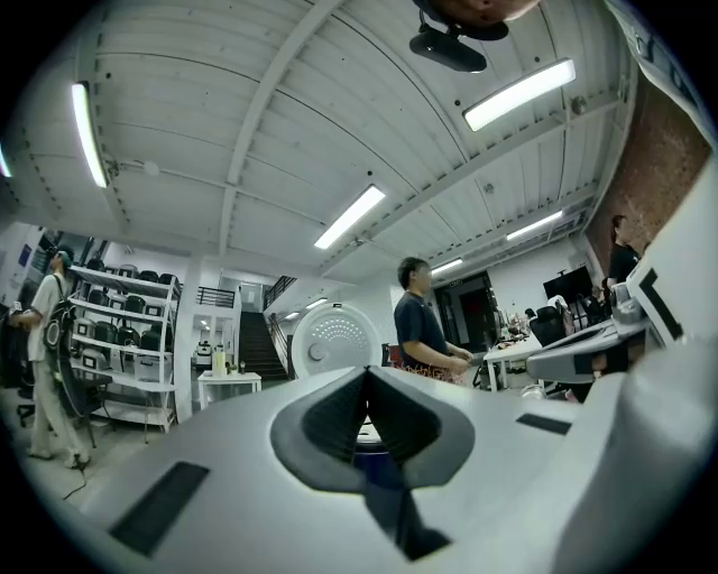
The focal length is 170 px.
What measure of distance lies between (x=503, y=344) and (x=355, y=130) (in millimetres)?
2877

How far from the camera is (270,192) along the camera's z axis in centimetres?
176.6

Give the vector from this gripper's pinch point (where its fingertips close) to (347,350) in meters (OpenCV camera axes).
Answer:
(-0.054, 0.128, 0.346)

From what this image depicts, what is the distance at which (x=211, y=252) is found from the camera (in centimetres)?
230.9

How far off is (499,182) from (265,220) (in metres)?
3.464

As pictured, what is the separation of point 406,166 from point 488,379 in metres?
3.321

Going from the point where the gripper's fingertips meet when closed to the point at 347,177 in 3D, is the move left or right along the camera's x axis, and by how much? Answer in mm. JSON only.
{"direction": "left", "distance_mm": 197}

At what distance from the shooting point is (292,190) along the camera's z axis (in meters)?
1.802

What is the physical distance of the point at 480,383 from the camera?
7.547ft

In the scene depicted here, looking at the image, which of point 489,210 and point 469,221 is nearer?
point 489,210

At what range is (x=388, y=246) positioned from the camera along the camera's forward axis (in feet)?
10.633

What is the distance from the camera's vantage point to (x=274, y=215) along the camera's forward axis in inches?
83.90

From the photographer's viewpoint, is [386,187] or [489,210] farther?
[489,210]

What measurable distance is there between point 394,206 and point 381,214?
0.728ft

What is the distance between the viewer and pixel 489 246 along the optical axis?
3502mm

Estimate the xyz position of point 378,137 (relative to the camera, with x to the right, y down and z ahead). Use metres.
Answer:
(0.147, -1.458, 1.343)

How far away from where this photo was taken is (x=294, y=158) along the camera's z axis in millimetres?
1440

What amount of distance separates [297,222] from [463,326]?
517.6 cm

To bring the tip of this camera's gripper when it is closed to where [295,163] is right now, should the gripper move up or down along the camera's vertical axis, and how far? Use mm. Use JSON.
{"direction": "up", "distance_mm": 1354}

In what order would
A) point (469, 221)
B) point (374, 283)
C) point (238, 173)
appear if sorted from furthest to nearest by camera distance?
point (374, 283), point (469, 221), point (238, 173)

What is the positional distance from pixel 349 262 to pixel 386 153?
2.384 metres

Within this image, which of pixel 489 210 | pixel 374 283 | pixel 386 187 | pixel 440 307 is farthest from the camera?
pixel 440 307

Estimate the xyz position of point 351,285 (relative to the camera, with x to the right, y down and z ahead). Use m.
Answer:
(-0.309, -0.009, 4.391)

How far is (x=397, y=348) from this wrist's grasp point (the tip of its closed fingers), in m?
3.484

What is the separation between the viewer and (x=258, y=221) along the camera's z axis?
7.120 ft

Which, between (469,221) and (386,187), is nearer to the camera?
(386,187)

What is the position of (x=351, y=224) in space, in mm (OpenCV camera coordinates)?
(-142, -729, 1953)
